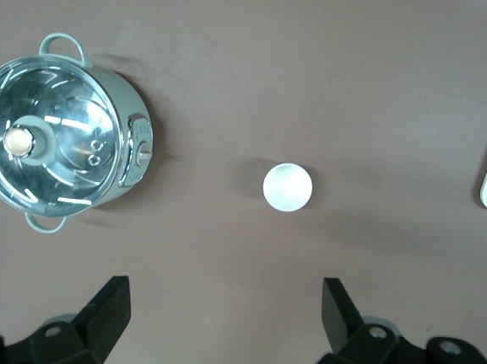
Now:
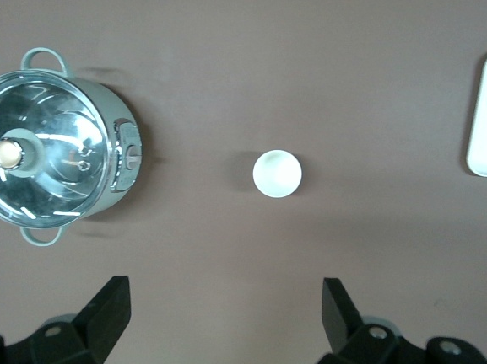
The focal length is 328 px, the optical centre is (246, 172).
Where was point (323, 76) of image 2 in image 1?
[346, 90]
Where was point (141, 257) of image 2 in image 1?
[141, 250]
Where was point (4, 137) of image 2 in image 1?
[16, 124]
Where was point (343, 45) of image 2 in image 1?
[370, 60]
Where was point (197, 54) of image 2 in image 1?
[220, 53]
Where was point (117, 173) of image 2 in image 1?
[127, 168]
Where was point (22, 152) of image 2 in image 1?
[33, 140]
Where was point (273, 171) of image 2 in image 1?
[284, 184]
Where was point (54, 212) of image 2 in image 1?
[59, 198]
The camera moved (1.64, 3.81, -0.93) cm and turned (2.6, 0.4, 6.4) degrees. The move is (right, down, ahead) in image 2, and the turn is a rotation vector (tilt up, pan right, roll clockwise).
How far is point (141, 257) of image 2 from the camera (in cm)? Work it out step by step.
Match in image 1: (141, 250)
Lens distortion: small
Corrected for the turn = (141, 250) rotated by (-2.6, -0.4, -6.4) degrees = (147, 278)
Disparity in y = 278 − 257 = 21 px
Pixels from centre = 278 − 172 = 106 px
Depth = (focal length × move down − pixels from centre × move ahead) / disparity = (328 × 3.81 − 106 × (-0.93)) / 21 = (1249.68 − (-98.58)) / 21 = 1348.26 / 21 = 64.2 cm
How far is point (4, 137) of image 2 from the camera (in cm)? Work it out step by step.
Match in image 1: (16, 124)
Lens distortion: small
Corrected for the turn = (16, 124) rotated by (-2.6, -0.4, -6.4) degrees = (10, 165)
Disparity in y = 165 − 137 = 28 px
Pixels from centre = 165 − 172 = -7 px
Depth = (focal length × move down − pixels from centre × move ahead) / disparity = (328 × 3.81 − (-7) × (-0.93)) / 28 = (1249.68 − 6.51) / 28 = 1243.17 / 28 = 44.4 cm
